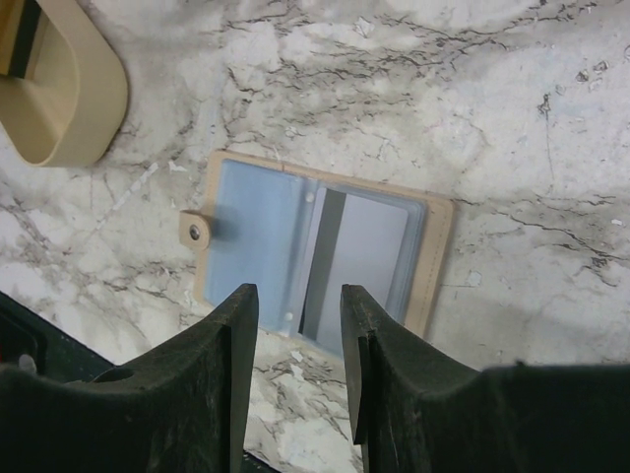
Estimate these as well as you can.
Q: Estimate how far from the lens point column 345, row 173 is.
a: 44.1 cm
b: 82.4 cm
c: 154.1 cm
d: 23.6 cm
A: d
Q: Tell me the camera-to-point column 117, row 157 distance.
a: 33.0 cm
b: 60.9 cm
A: a
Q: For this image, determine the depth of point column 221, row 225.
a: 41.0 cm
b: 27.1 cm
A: b
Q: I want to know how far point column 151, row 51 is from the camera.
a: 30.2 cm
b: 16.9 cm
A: a
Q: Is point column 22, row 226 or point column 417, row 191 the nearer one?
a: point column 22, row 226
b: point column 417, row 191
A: b
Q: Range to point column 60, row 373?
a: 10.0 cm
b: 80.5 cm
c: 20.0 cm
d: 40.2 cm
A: d
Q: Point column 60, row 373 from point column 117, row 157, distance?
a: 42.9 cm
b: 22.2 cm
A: b
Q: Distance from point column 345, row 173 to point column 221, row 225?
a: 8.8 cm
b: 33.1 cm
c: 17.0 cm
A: a
